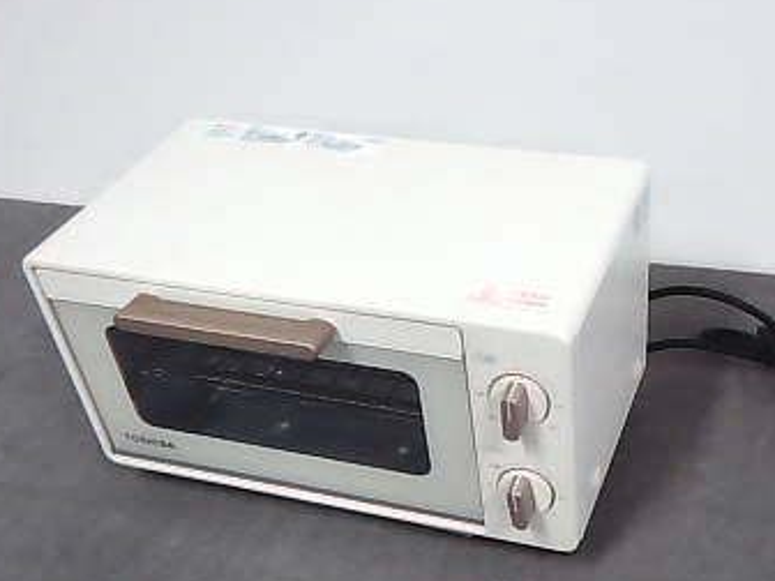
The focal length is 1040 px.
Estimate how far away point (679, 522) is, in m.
0.730
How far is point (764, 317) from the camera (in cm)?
86.3
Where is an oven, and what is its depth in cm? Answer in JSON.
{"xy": [351, 323], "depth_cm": 60.1}
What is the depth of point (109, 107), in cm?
102.5
